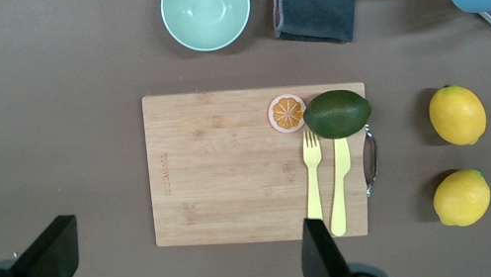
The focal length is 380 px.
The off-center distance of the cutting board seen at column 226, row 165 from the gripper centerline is 0.027 meters to the right.
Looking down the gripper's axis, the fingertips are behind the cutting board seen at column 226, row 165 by 0.406 meters.
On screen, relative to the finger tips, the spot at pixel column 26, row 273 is lower.
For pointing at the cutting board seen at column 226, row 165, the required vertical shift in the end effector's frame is down.
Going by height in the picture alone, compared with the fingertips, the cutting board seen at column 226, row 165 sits higher.
